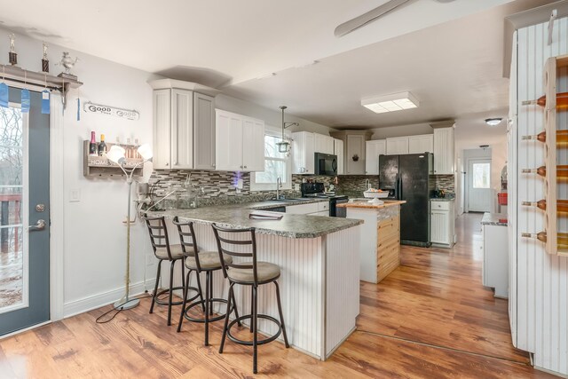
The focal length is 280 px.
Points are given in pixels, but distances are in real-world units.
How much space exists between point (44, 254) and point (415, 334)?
3.29 meters

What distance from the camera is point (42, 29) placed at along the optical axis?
2385mm

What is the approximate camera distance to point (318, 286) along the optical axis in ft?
6.56

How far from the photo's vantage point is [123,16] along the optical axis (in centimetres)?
226

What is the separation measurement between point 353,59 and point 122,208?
2900 mm

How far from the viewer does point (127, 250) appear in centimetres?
289

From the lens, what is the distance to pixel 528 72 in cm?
186

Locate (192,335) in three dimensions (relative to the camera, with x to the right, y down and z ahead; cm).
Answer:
(-75, 120, 232)

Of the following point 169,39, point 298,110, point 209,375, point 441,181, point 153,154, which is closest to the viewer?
point 209,375

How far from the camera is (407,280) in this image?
3.58 meters

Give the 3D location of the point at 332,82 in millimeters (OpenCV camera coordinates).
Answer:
(614, -1363, 3604)

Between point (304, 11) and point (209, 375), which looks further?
point (304, 11)

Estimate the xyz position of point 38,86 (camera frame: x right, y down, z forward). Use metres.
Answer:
(-2.15, -0.90, 2.49)

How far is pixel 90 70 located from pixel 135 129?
2.19 feet

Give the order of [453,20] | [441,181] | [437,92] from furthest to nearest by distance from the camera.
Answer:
[441,181] → [437,92] → [453,20]

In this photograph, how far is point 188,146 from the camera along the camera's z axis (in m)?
3.30

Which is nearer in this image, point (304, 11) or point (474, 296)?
point (304, 11)

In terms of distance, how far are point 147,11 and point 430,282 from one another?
4.05m

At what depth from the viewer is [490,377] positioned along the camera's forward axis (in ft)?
5.87

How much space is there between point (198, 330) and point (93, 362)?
74 centimetres

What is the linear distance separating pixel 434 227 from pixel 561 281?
3926mm

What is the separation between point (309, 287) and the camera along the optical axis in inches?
80.8

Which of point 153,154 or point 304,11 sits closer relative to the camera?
point 304,11
